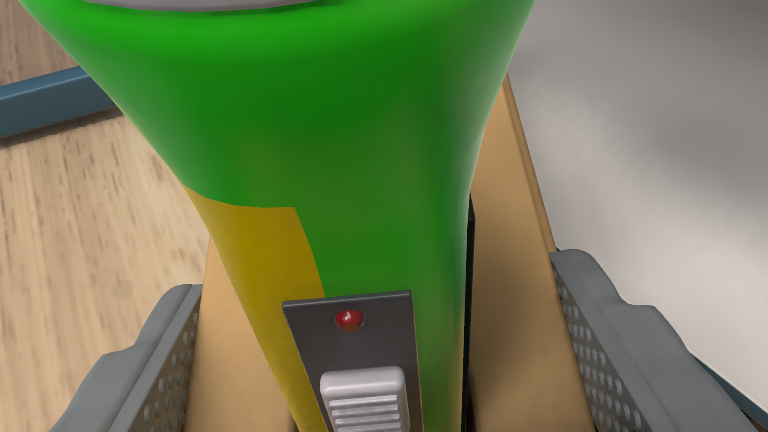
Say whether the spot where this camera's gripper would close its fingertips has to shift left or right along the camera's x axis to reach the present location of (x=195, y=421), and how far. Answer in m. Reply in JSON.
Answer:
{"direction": "left", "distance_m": 0.036}

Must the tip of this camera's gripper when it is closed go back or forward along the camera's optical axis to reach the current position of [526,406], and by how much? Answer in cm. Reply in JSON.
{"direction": "back", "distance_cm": 3.4}

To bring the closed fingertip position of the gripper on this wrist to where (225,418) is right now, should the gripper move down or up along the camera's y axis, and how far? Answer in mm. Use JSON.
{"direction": "down", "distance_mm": 19}

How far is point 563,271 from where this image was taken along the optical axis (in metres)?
0.15

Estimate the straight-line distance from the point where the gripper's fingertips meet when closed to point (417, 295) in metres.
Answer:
0.09

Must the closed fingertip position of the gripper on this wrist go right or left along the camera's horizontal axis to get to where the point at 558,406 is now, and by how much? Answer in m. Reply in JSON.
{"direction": "right", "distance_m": 0.035}

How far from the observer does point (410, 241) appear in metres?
0.07

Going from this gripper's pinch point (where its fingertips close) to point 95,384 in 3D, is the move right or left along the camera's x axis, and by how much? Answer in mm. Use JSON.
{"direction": "left", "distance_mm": 52}

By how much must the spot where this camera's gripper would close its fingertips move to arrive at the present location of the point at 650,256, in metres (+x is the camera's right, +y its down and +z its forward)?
(0.090, -0.008, 0.059)

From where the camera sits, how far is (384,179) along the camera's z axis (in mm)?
59

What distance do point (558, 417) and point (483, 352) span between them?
19mm

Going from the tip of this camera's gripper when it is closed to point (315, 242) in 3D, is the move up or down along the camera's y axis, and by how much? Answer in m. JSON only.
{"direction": "up", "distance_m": 0.019}

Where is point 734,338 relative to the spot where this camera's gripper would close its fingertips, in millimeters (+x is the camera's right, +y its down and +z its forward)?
(106, 16, 38)

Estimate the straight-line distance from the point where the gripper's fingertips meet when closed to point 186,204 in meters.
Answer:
0.14

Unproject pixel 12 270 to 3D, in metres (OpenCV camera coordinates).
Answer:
(-0.144, 0.021, 0.257)

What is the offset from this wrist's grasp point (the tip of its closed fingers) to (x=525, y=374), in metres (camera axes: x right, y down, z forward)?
(0.029, 0.010, -0.030)

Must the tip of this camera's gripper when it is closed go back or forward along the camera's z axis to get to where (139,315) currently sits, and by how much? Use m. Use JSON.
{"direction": "forward", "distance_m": 0.077}

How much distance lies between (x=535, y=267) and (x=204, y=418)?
77mm

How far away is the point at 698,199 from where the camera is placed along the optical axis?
235mm
